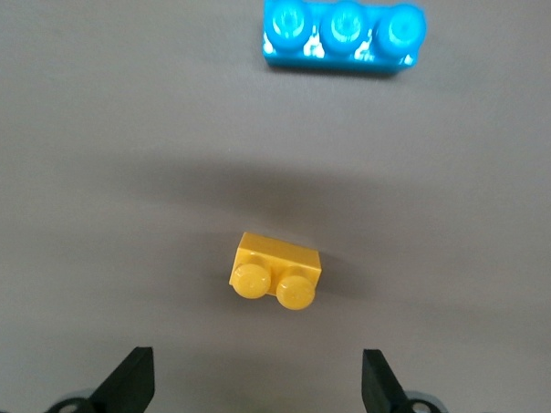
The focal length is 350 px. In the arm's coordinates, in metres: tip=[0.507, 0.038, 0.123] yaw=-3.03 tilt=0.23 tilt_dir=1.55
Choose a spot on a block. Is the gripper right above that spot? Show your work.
Block: at (282, 269)
Where the gripper would land: (270, 274)
Offset right in the picture ~ 0.008 m
Offset up in the picture ~ -0.003 m
Picture right, in the arm's axes = (cos(yaw), sin(yaw)) = (cos(-3.03), sin(-3.03)) = (-0.994, -0.111)
Picture up, in the arm's axes = (-sin(yaw), cos(yaw)) = (0.111, -0.994)
Move = offset right * picture right + offset up * picture up = 0.008 * (-0.994, -0.111) + (-0.003) * (0.111, -0.994) = (-0.008, 0.002) m
New position = tip + move = (0.507, 0.038) + (-0.008, 0.002) = (0.499, 0.040) m
Distance to move = sqrt((-0.008)**2 + 0.002**2) = 0.008 m
Lined up (within 0.02 m)? 0.008 < 0.02, so yes
